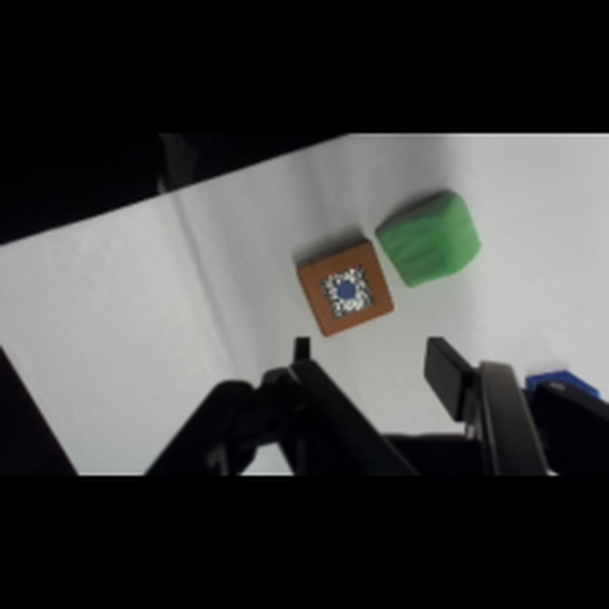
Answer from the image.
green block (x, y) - (x=428, y=237)
